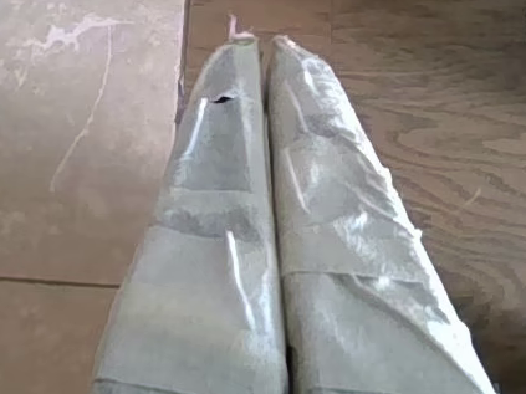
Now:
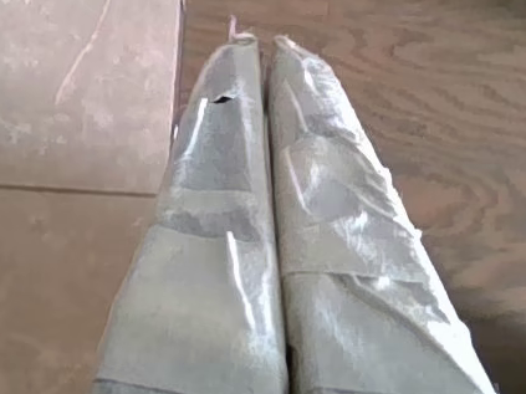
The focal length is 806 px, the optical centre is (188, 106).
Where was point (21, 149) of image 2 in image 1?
[14, 239]
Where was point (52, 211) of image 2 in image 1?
[45, 305]
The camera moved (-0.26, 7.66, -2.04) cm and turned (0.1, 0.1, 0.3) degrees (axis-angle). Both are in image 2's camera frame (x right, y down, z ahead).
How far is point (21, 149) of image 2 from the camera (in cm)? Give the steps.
Same point in image 1: (14, 239)
Lens distortion: small
Corrected for the turn = (14, 239) rotated by (-0.1, -0.1, -0.3) degrees = (13, 241)
Parallax in y = 241 - 149 = 92 px
Pixels from centre = 241 - 106 = 135 px
Depth = (focal length * move down - pixels from centre * move ahead) / parallax = (806 * 7.66 - 135 * (-2.04)) / 92 = (6173.96 - (-275.4)) / 92 = 6449.36 / 92 = 70.1 cm
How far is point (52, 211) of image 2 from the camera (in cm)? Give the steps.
Same point in image 1: (45, 305)
Lens distortion: small
Corrected for the turn = (45, 305) rotated by (-0.1, -0.1, -0.3) degrees = (45, 307)
Parallax in y = 307 - 211 = 96 px
Pixels from centre = 307 - 106 = 201 px
Depth = (focal length * move down - pixels from centre * move ahead) / parallax = (806 * 7.66 - 201 * (-2.04)) / 96 = (6173.96 - (-410.04)) / 96 = 6584 / 96 = 68.6 cm
